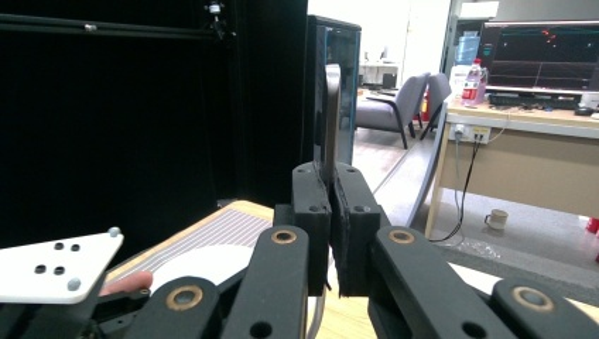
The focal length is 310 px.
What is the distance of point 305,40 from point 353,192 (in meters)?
1.37

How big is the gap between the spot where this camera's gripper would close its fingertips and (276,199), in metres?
1.62

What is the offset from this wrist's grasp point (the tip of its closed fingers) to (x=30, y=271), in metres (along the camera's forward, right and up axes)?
(0.032, -0.136, -0.042)

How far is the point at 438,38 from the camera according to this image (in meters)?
4.42

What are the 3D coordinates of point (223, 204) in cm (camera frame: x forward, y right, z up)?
(171.0, -41.4, -19.4)

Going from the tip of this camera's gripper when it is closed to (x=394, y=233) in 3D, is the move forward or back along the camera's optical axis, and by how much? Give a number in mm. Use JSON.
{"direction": "back", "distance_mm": 40}

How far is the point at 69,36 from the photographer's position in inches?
36.36

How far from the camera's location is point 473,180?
59.39 inches

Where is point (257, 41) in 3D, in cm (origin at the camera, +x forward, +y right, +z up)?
(143.7, -19.0, 59.9)

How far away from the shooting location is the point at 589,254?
1618 mm

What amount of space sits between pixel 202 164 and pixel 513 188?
149.9cm

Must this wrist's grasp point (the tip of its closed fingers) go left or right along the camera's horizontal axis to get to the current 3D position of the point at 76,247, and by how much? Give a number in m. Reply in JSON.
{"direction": "left", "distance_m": 0.131}

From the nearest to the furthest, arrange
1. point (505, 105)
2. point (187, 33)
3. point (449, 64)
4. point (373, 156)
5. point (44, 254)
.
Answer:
1. point (44, 254)
2. point (187, 33)
3. point (505, 105)
4. point (373, 156)
5. point (449, 64)

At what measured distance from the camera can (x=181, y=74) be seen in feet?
4.30

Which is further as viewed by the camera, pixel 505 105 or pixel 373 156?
pixel 373 156

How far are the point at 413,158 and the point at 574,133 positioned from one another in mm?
1780

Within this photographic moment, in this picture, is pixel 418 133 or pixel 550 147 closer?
pixel 550 147

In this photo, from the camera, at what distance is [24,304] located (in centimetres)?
13.4

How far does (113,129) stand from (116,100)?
0.335 ft

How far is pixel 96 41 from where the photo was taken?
39.00 inches

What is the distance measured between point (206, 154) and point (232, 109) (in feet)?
0.88

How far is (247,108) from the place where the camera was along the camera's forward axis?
5.223 feet

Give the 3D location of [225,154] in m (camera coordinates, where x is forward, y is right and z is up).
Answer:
(1.655, -0.393, 0.078)

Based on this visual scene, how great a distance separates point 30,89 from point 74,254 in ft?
3.26

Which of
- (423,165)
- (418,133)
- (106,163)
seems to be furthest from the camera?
(418,133)

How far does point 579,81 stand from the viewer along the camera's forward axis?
1510 millimetres
